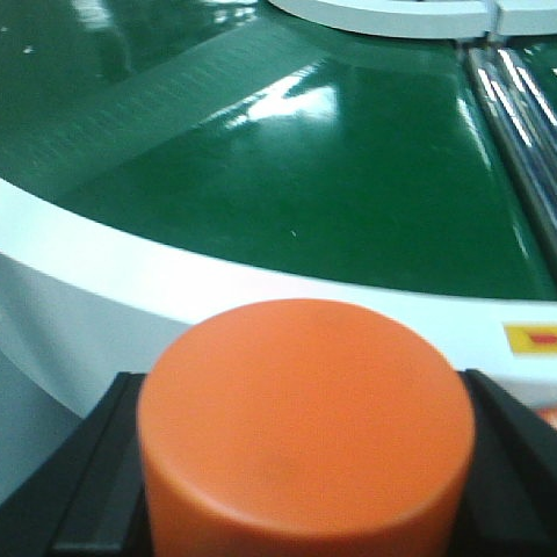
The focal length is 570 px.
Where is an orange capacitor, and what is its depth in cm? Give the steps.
Location: (305, 426)
Edges: (138, 428), (474, 428)
Apparent size = 474 - 138 = 336 px
Real size ~ 4.7 cm
Depth = focal length * real size / apparent size = 570 * 4.7 / 336 = 8.0 cm
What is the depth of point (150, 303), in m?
0.365
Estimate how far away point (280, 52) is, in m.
0.747
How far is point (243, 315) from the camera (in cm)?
9.8
